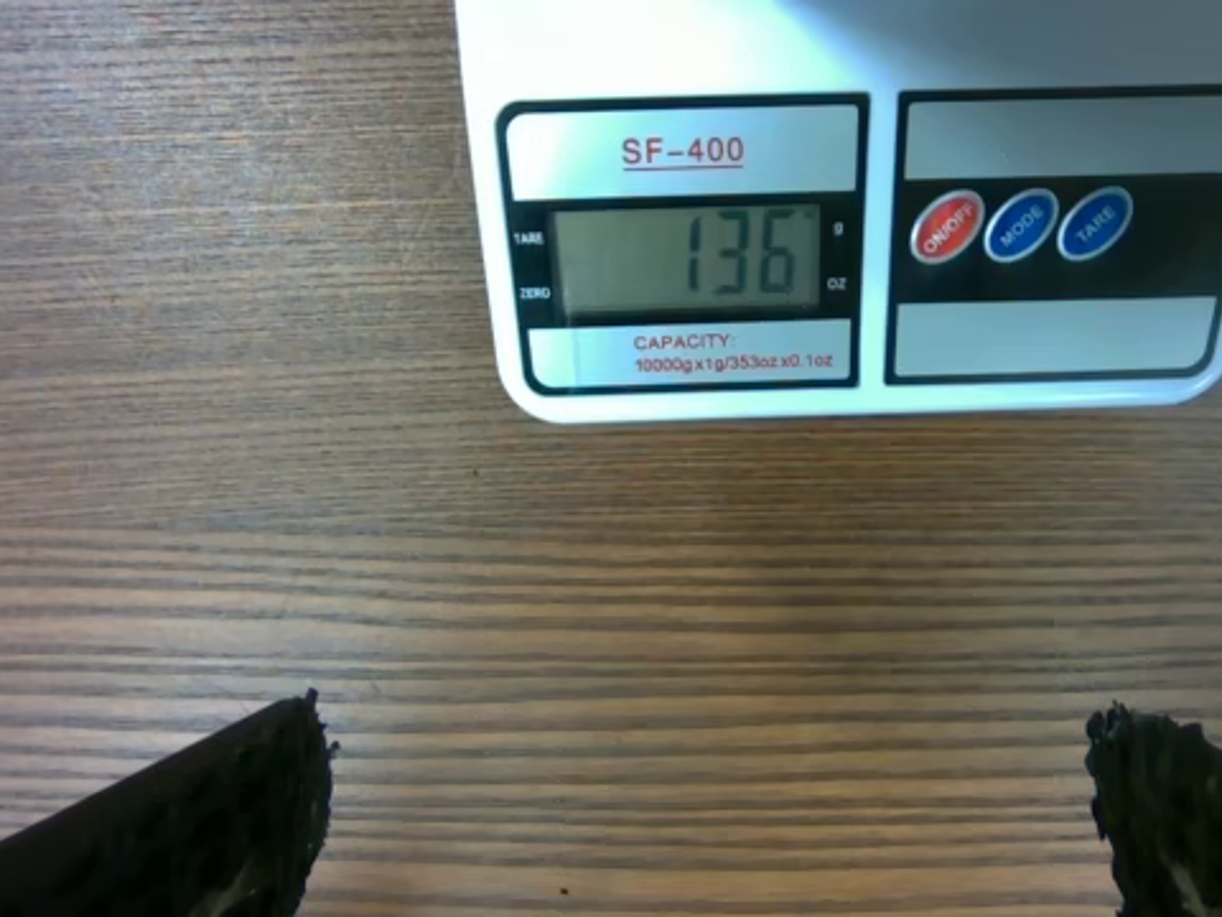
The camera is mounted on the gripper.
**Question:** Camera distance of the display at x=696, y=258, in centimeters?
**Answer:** I'd estimate 16.0 centimeters.

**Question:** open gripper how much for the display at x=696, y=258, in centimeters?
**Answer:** 1.9 centimeters

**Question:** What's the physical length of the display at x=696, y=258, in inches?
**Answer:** It's about 2.0 inches long.

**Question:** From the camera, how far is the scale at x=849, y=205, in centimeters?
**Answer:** Approximately 15.6 centimeters.

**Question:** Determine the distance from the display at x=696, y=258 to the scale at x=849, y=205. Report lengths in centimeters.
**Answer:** That's roughly 3.1 centimeters.

